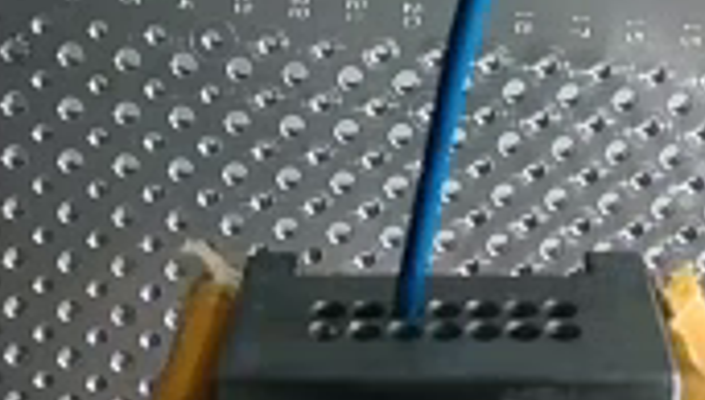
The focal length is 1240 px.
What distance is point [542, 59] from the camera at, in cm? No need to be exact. Around 44 cm
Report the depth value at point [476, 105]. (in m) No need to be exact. Around 0.45 m
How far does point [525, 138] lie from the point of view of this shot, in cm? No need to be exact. Around 45 cm
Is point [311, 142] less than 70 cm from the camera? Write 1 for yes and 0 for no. 1
